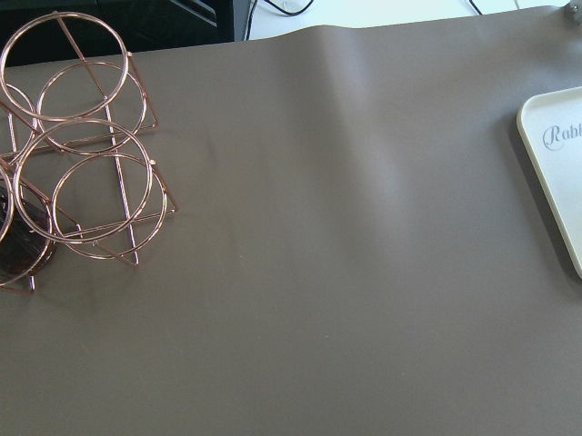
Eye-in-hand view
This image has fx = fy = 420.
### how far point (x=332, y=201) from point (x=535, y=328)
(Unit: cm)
23.3 centimeters

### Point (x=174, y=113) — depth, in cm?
42.0 centimeters

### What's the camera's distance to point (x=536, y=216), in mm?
440 millimeters

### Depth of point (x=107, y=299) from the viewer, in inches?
14.6 inches

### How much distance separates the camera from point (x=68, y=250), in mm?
376 millimeters

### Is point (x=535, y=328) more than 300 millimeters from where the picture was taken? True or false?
true

